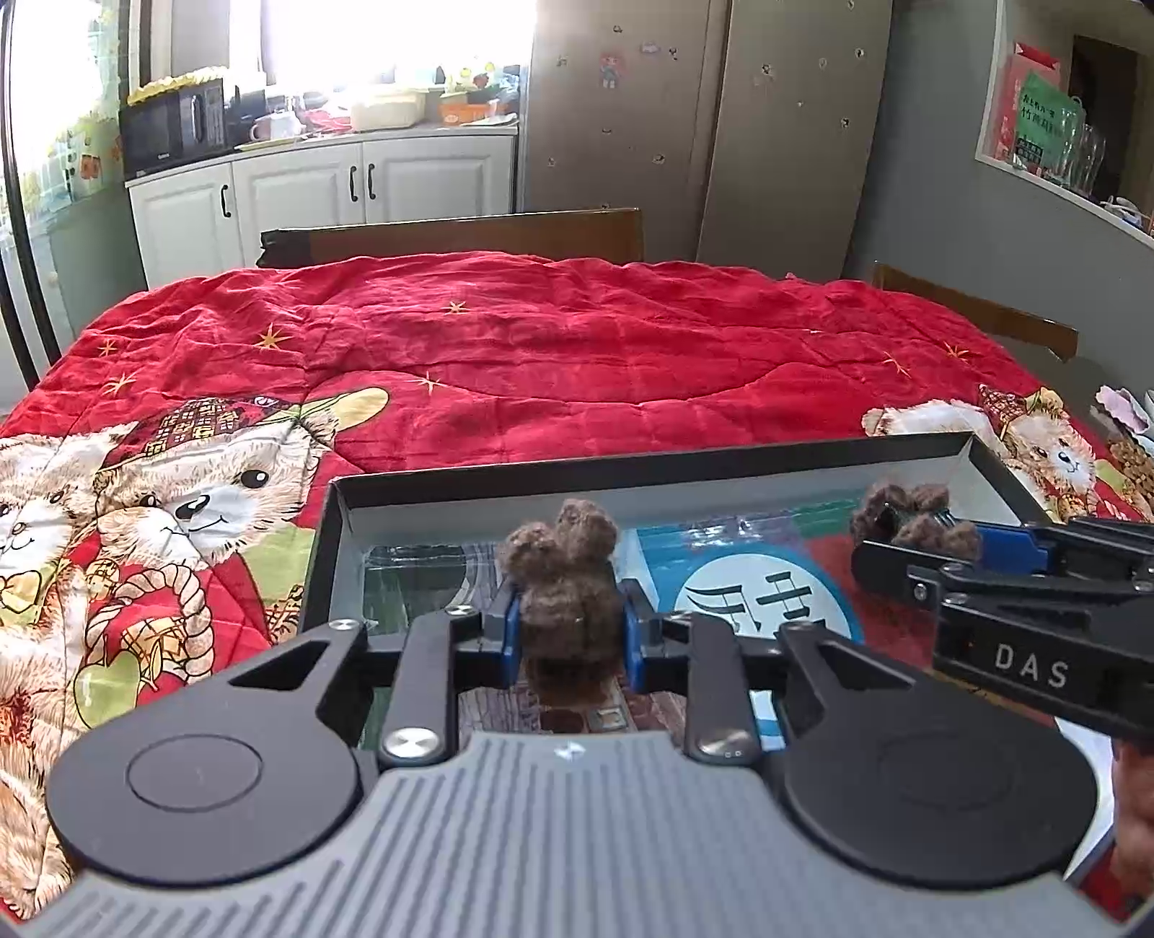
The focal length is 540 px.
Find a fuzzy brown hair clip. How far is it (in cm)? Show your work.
Position in the image: (559, 568)
Opposite edges: (554, 525), (589, 683)
Apparent size = sqrt((589 - 554)^2 + (683 - 525)^2) = 162 px
True size: about 4.3 cm
Distance = focal length * true size / apparent size = 540 * 4.3 / 162 = 14.3 cm
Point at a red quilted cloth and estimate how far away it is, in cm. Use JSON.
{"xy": [166, 470], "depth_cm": 22.1}
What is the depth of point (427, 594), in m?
0.180
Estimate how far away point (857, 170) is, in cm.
113.4
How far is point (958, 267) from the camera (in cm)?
95.8
